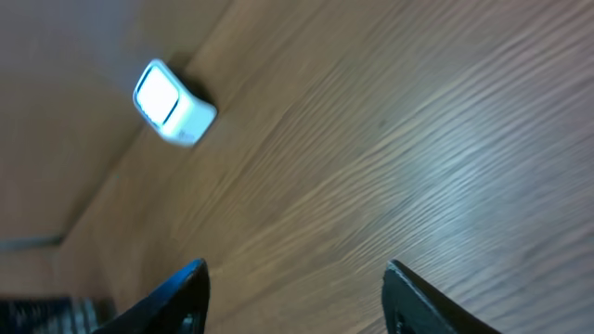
Check the length of the small white box seen at (176, 112).
A) 0.139 metres
B) 0.266 metres
A) 0.139 metres
How far is the small white box seen at (176, 112) from where the picture was taken?
A) 0.491 metres
B) 0.729 metres
A) 0.491 metres
